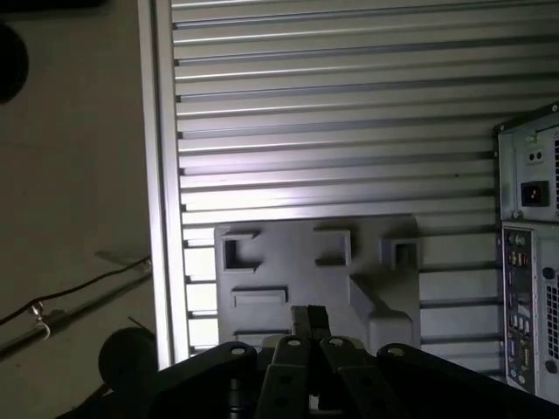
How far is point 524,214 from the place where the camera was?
1.121 ft

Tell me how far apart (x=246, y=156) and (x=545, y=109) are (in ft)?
0.901

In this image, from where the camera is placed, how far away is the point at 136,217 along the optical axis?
46.40 inches

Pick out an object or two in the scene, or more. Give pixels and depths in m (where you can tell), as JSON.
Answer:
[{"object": "grey plastic holder tray", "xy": [298, 253], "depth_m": 0.367}, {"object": "cable", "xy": [71, 291]}]

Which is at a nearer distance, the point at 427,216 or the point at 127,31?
the point at 427,216

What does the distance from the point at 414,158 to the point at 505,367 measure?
241 mm

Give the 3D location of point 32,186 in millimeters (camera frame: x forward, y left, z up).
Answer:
(1193, 865, 94)

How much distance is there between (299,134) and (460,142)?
17.2cm

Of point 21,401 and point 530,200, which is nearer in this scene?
point 530,200

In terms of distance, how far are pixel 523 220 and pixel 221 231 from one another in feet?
0.995

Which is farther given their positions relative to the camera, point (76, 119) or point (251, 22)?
point (76, 119)

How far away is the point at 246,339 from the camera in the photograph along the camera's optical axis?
14.39 inches

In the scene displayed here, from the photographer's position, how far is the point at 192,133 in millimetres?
379

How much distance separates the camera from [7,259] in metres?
1.205

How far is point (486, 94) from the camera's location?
0.361 meters

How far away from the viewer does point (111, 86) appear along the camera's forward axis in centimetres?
116.6

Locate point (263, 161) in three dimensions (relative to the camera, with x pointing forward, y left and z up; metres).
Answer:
(0.373, 0.018, 0.056)

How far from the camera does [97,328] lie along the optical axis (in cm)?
120.0
